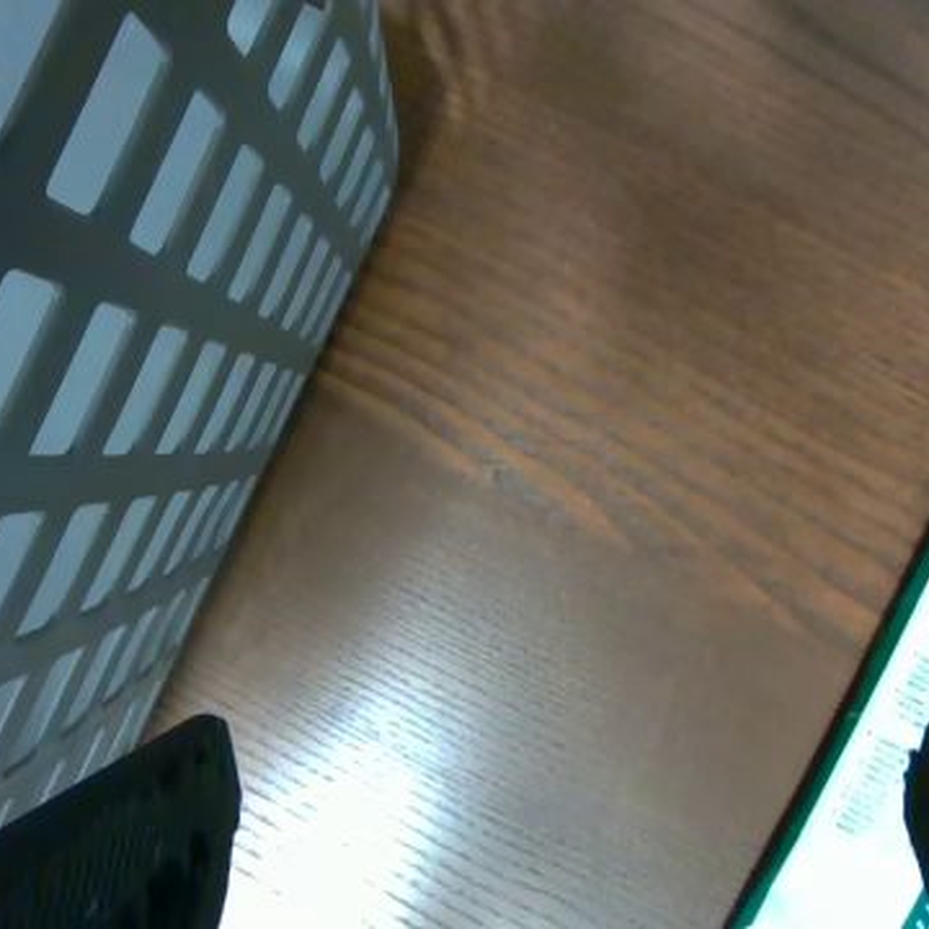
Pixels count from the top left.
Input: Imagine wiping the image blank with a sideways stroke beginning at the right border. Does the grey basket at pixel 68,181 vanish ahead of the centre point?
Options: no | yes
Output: no
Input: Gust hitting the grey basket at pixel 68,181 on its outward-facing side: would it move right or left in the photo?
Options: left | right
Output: right
